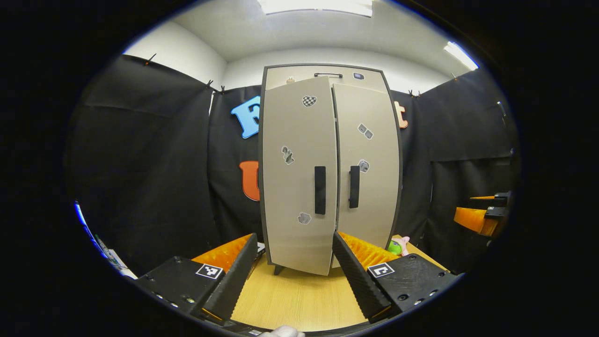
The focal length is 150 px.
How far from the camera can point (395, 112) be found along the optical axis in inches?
17.49

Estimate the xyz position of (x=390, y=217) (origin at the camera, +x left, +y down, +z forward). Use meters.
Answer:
(-0.349, 0.201, 0.464)

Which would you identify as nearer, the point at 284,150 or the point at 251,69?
the point at 284,150

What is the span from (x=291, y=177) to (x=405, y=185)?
39.50 inches

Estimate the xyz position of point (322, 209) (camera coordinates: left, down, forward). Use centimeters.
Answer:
(-6.9, 12.8, 42.2)

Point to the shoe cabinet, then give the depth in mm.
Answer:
[330, 168], 413 mm

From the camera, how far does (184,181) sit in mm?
809

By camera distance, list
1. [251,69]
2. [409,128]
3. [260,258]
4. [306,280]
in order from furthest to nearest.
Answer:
[251,69], [409,128], [260,258], [306,280]

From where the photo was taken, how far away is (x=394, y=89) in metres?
1.095

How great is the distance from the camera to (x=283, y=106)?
450 millimetres

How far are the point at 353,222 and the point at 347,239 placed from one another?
1.213 ft

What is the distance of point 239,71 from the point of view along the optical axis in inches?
51.12

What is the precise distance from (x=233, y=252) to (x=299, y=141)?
1.272 feet

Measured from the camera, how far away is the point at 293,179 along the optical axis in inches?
17.91

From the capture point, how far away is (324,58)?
1.300 meters

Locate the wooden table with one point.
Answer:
[299,299]

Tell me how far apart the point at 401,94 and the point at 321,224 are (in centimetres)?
140.4

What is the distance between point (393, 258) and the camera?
0.077m

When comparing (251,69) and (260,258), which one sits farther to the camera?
(251,69)
